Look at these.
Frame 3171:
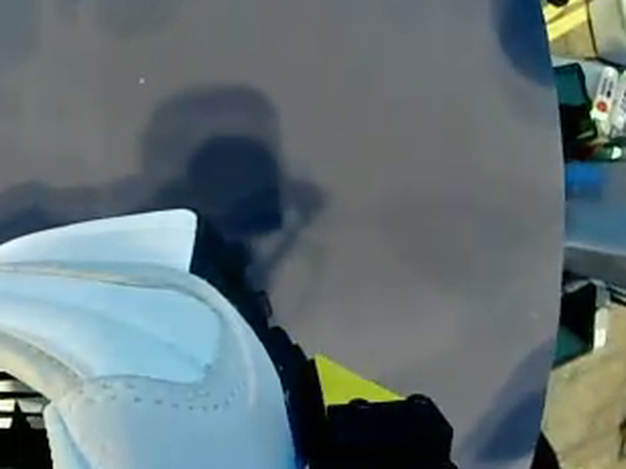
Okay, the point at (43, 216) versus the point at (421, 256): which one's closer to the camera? point at (43, 216)
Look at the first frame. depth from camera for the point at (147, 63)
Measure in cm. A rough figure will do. 31
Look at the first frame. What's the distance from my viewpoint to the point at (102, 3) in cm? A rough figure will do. 29
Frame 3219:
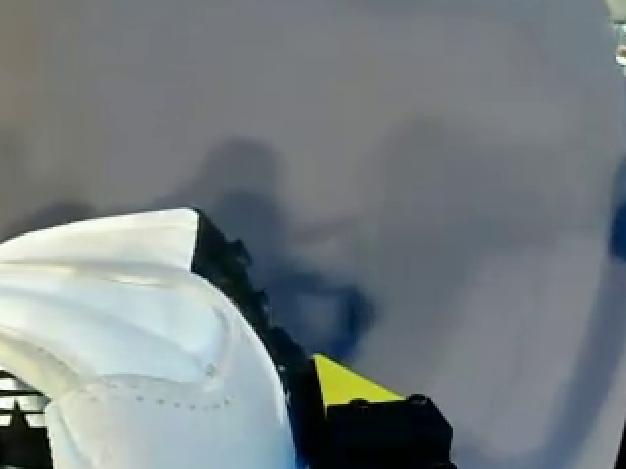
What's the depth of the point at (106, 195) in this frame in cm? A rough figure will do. 38
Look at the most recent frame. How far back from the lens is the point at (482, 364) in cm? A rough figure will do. 45
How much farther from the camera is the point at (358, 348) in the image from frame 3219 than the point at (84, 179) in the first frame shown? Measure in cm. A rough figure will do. 11
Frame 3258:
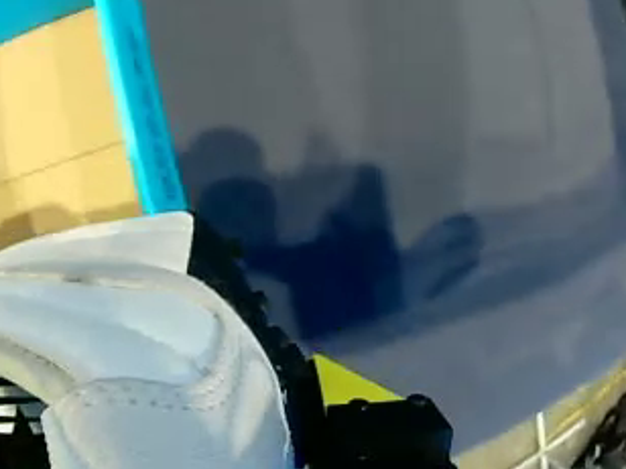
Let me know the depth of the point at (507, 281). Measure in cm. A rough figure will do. 44
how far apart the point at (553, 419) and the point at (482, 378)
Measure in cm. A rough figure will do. 140
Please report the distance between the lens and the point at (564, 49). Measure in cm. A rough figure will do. 43
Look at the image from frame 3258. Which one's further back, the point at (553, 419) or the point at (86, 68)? point at (553, 419)
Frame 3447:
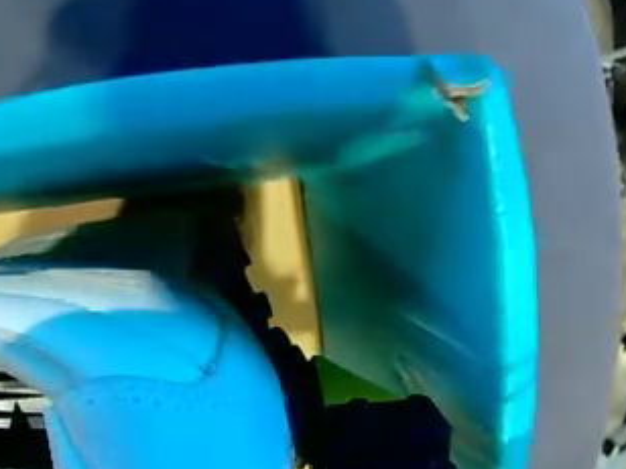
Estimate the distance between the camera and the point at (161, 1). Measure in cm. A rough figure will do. 17
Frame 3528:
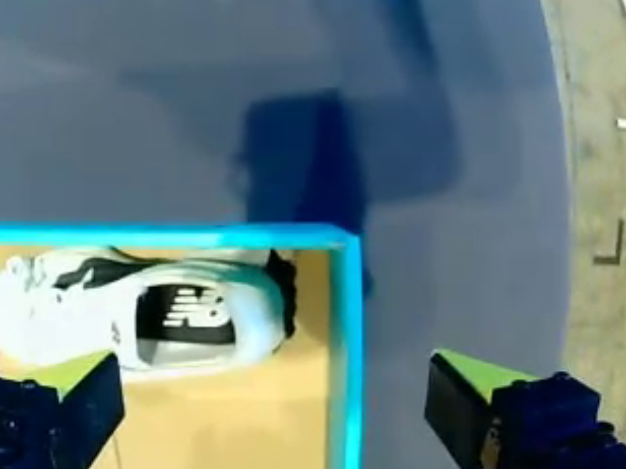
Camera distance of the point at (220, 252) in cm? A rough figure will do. 31
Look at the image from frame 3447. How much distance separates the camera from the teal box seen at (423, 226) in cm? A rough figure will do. 9
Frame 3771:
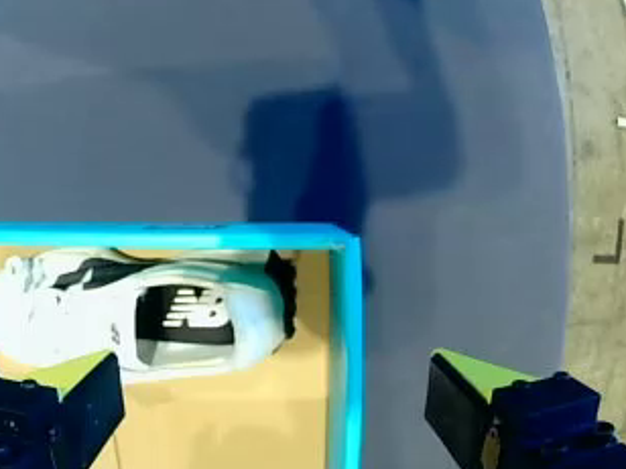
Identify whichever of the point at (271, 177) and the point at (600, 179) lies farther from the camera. point at (600, 179)
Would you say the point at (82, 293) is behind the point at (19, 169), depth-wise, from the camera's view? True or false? False
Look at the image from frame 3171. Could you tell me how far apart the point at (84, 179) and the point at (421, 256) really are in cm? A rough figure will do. 29
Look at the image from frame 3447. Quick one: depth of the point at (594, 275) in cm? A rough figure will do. 26
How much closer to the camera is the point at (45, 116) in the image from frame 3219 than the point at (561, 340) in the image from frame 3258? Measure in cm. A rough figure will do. 10
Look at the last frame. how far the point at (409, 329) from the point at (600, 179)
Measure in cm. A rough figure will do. 118
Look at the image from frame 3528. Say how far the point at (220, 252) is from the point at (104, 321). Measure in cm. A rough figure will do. 10
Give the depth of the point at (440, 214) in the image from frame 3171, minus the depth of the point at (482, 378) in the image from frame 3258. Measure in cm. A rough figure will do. -8
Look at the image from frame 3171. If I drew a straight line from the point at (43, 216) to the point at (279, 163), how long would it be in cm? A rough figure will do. 20
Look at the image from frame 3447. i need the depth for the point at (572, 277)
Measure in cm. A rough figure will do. 25
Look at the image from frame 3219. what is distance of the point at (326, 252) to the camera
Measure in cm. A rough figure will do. 41
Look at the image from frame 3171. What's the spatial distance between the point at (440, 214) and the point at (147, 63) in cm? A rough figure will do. 28
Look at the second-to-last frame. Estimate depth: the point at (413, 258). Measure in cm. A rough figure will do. 37
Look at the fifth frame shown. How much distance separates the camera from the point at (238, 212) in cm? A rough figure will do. 36
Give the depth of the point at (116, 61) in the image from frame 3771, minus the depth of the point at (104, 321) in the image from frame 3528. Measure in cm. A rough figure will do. 9
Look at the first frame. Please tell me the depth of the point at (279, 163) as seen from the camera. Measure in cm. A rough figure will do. 34
